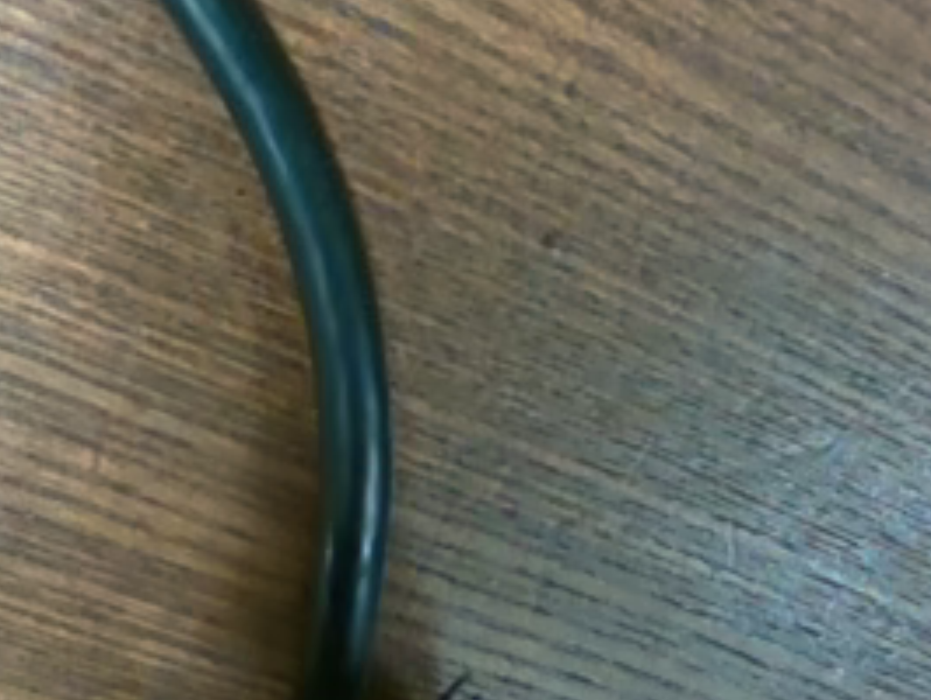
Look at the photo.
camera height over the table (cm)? 8.5
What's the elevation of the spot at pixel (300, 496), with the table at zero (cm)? 0.0
